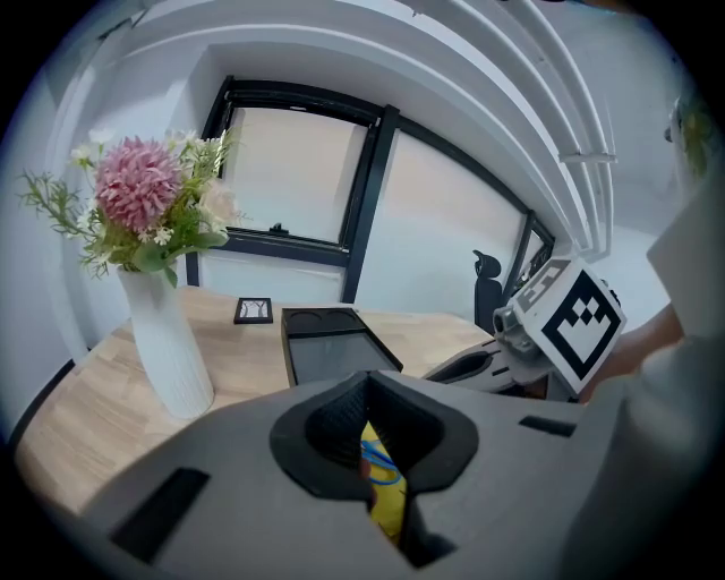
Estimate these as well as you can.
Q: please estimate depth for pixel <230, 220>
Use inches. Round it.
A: Somewhere near 5 inches.
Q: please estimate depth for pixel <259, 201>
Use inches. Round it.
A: Somewhere near 33 inches.
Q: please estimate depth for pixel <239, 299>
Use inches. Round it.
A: Somewhere near 20 inches.
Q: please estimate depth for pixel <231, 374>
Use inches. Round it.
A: Somewhere near 11 inches.
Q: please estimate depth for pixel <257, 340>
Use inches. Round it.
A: Somewhere near 15 inches.
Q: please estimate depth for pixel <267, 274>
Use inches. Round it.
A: Somewhere near 35 inches.
